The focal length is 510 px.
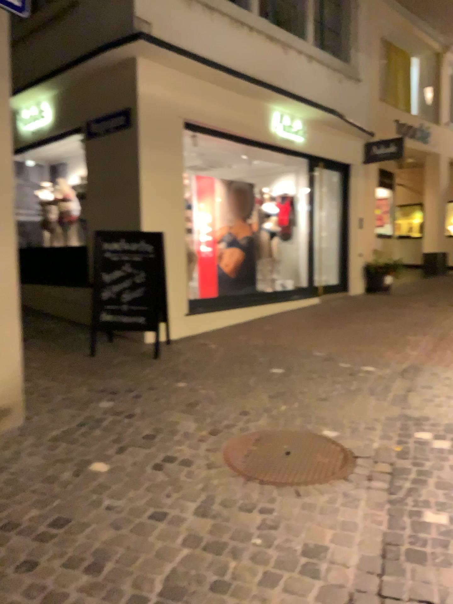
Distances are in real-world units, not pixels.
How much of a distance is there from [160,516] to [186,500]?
0.18m

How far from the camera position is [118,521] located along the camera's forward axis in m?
2.22

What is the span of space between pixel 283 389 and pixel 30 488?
2.05 metres

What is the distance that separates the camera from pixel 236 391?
3.93m

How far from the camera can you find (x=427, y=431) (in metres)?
3.12

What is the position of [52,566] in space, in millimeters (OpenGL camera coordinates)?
(-658, -1027, -1930)

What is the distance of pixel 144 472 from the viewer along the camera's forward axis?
8.75 feet

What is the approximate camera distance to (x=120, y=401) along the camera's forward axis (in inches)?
146

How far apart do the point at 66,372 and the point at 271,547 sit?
279cm

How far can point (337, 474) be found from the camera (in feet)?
8.68

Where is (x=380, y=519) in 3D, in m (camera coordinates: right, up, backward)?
(0.67, -0.98, -2.22)

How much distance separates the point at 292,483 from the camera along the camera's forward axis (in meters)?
2.56

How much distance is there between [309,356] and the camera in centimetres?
489

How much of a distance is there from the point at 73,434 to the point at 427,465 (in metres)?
2.05

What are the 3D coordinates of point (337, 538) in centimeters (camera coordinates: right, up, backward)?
(46, -100, -209)

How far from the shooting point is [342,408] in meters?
3.59

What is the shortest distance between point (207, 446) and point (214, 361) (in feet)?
5.75
